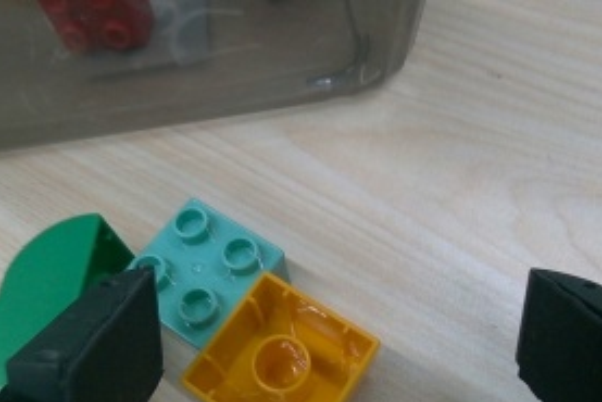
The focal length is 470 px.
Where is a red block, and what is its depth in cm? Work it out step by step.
Location: (96, 24)
Edges: (53, 26), (151, 26)
Apparent size = 151 - 53 = 98 px
Actual size ≈ 3.5 cm
Depth = focal length * actual size / apparent size = 470 * 3.5 / 98 = 16.8 cm
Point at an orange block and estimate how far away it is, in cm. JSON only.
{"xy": [277, 370], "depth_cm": 10.7}
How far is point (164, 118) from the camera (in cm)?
15.9
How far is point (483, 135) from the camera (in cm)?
15.3
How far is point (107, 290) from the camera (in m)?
0.08
